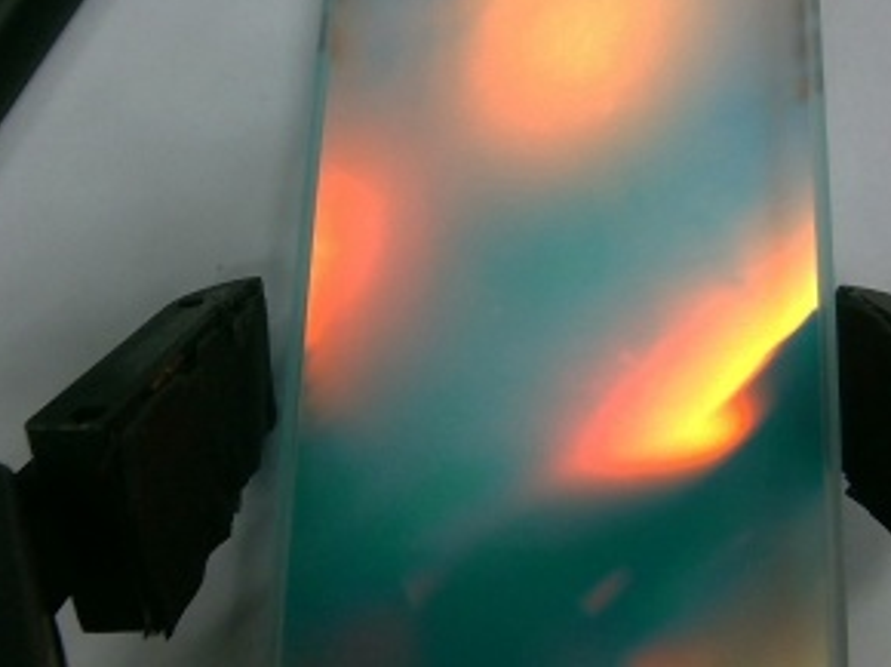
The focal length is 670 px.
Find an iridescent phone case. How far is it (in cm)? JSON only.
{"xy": [566, 508], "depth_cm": 7.9}
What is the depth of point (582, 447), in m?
0.080
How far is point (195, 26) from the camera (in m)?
0.108
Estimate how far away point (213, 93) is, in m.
0.106
